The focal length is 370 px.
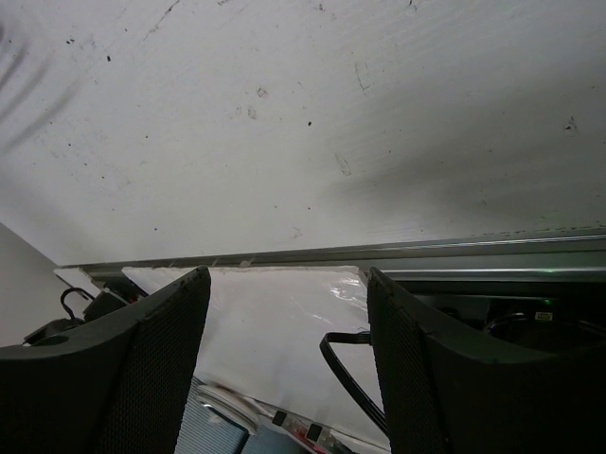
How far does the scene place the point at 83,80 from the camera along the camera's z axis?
0.755 ft

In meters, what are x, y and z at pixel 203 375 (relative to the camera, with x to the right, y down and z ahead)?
(-0.268, 0.383, 0.987)

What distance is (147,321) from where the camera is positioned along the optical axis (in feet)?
0.30

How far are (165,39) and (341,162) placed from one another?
0.10m

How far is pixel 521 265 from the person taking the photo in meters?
0.18

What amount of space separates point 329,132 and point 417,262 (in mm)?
94

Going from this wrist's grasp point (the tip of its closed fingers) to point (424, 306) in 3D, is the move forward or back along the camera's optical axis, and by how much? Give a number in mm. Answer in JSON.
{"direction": "back", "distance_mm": 48}

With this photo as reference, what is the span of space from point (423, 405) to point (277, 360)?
1.505 ft

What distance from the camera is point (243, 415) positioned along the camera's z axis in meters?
0.93

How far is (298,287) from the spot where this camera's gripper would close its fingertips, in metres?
0.15

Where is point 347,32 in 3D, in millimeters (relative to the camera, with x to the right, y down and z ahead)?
(16, -72, 133)

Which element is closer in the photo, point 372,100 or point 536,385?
point 536,385

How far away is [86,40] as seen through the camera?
201 millimetres

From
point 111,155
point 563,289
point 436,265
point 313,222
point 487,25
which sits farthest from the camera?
point 111,155

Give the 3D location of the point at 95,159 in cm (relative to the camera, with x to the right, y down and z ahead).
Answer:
(-17.4, -6.1, 30.7)

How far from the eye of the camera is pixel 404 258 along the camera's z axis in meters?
0.22

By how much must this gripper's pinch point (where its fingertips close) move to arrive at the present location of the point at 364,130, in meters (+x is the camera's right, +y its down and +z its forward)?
(0.033, -0.062, 0.013)

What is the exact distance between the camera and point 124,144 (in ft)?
0.87

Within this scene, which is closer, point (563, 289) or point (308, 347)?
point (563, 289)

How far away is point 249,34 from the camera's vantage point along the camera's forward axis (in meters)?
0.15

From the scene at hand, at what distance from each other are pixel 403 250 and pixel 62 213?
0.45 metres

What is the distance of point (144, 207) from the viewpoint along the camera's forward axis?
1.094 feet

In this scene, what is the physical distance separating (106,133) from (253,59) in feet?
0.53

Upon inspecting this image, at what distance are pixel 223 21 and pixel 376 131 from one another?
0.08 meters

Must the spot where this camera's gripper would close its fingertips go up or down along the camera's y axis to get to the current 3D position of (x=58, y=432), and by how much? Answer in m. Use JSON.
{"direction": "down", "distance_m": 0.017}

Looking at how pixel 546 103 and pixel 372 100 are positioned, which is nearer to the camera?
pixel 546 103

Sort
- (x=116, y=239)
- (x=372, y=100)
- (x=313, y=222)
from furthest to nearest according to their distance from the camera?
(x=116, y=239) → (x=313, y=222) → (x=372, y=100)
